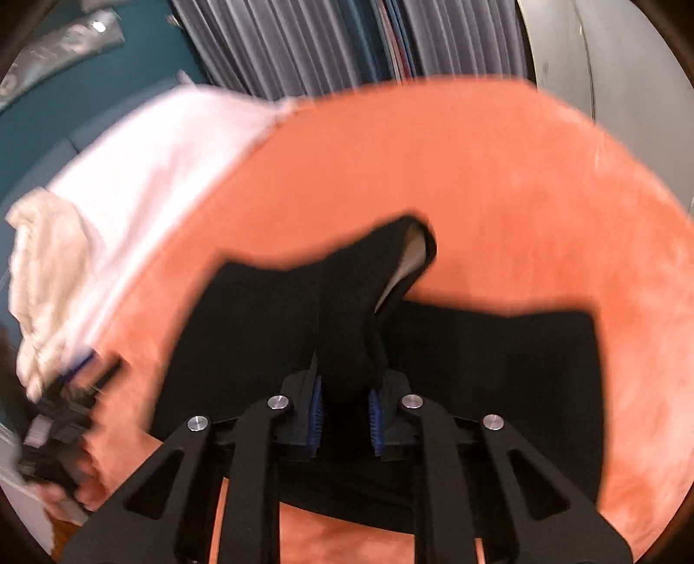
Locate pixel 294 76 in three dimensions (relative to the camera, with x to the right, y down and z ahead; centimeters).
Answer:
(-39.0, -158.1, 155.0)

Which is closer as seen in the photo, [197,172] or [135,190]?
[135,190]

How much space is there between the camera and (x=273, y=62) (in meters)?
1.459

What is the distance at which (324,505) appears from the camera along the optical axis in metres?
0.140

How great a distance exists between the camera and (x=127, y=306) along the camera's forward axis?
0.455 meters

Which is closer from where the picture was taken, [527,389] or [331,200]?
[527,389]

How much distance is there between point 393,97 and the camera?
34.32 inches

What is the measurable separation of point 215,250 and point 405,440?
0.470 meters

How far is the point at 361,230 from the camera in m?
0.346

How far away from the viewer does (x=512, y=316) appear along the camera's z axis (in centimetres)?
19.9

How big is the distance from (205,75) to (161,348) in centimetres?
258.8

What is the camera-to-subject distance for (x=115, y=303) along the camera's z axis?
0.485 m

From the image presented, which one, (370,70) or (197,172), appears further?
(370,70)

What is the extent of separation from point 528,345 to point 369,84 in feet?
6.390

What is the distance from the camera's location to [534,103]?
1.859 ft

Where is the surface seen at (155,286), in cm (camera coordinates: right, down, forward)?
(-39.6, 0.2, 45.6)

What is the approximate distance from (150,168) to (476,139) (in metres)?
0.870
